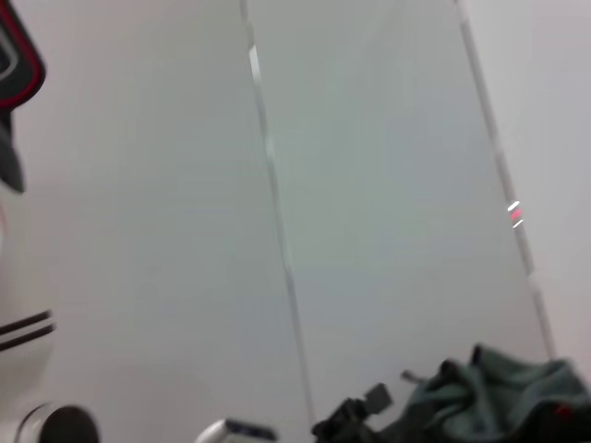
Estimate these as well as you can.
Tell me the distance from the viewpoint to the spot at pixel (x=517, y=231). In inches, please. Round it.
37 inches
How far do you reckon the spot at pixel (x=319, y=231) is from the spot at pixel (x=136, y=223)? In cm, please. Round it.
28 centimeters
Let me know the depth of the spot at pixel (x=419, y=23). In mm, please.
1016 millimeters
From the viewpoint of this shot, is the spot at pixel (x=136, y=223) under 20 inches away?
Nope
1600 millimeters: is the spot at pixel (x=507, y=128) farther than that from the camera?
Nope
